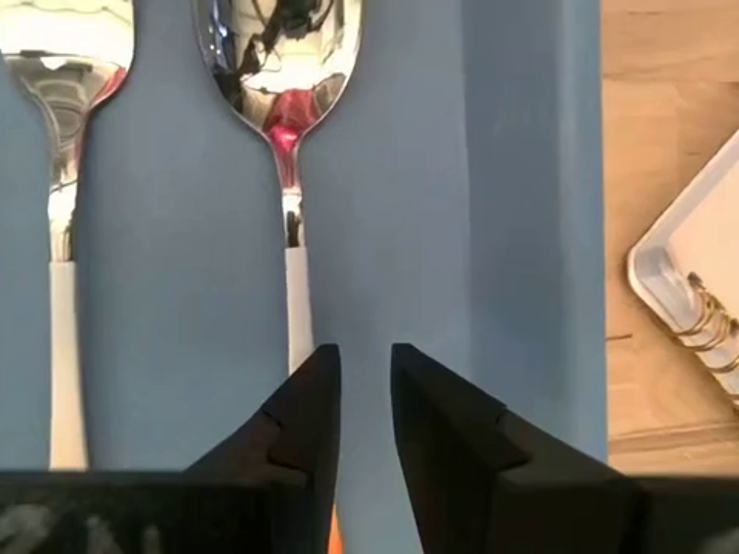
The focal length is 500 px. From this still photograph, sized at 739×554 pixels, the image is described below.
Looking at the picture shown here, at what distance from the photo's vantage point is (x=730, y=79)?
140 millimetres

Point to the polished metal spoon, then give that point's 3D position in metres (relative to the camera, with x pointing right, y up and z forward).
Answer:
(282, 93), at (-0.018, 0.038, 0.103)

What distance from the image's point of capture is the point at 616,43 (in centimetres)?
13.0

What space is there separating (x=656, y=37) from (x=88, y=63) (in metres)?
0.14

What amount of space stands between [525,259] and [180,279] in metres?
0.08

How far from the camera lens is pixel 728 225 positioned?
133 millimetres

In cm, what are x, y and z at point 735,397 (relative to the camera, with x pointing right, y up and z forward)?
(9.2, -3.1, 13.6)

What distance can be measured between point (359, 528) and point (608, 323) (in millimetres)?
82

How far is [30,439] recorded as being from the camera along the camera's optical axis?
0.329 ft

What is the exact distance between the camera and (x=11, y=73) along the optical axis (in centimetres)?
9.1

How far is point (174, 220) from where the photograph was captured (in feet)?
0.34

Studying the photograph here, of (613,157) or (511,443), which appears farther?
(613,157)

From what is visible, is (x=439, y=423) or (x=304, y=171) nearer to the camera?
(x=439, y=423)

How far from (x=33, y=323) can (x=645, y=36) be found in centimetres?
16.0

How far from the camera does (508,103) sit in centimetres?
11.8

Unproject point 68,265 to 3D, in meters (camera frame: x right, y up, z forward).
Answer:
(-0.060, 0.002, 0.095)

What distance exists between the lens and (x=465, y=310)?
125mm

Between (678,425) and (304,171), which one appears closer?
(304,171)
